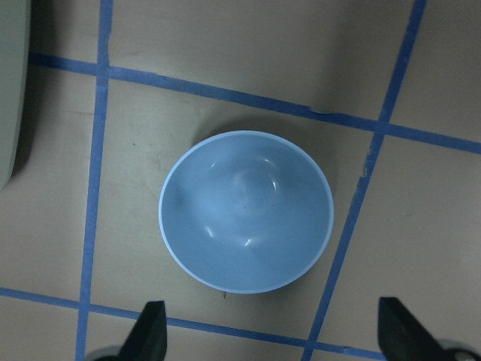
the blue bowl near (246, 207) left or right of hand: left
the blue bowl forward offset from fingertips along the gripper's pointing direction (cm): 16.3
